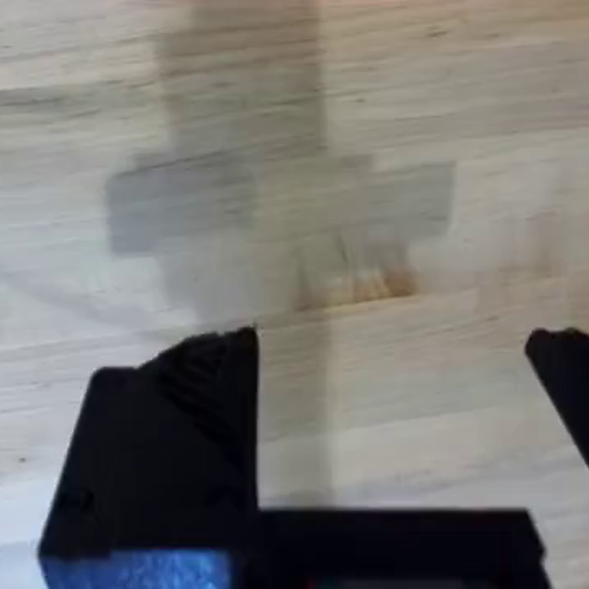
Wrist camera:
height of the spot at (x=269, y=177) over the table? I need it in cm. About 0.0 centimeters
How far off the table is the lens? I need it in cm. About 31.8 centimeters
